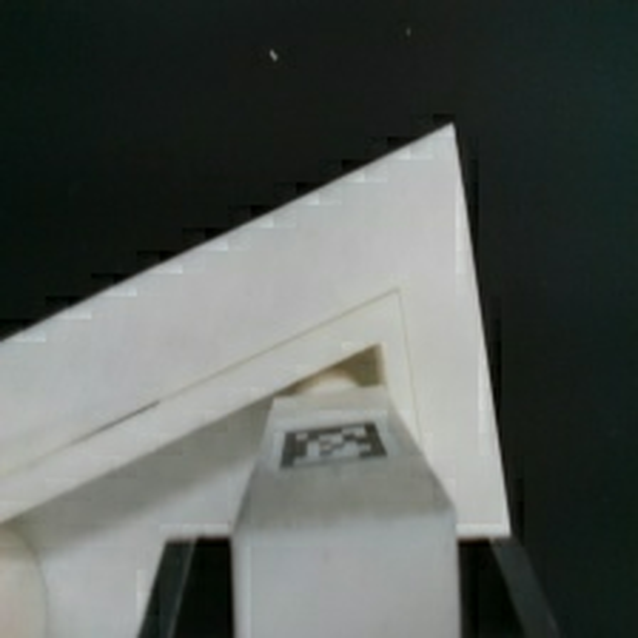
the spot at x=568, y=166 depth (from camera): 147 mm.
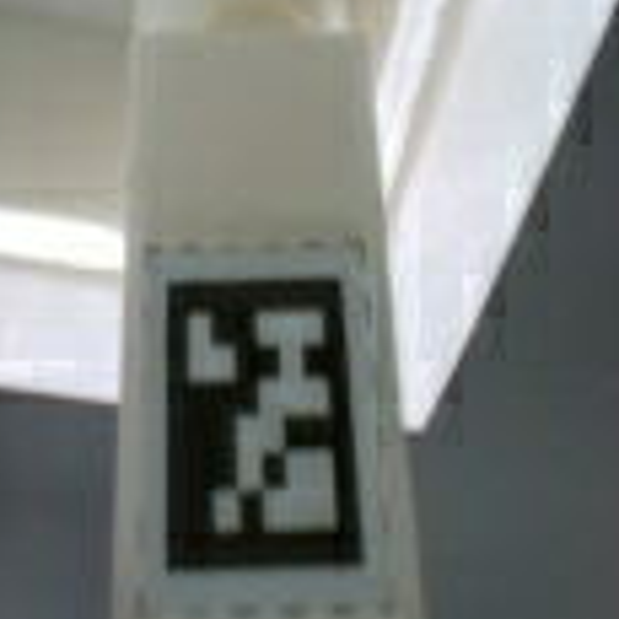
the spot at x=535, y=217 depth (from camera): 190 mm.
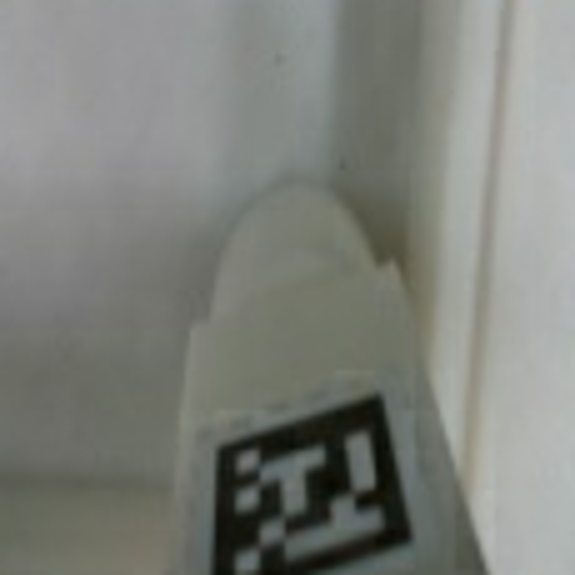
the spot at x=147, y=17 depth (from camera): 138 mm.
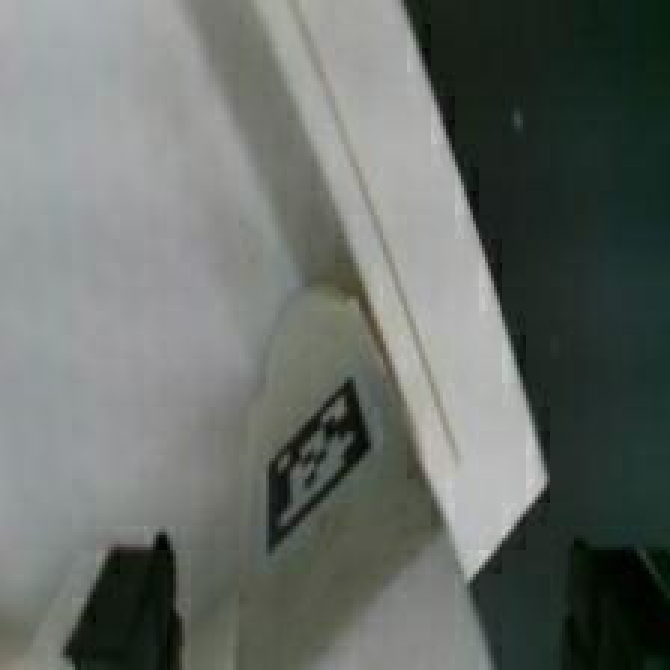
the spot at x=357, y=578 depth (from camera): 63 mm.
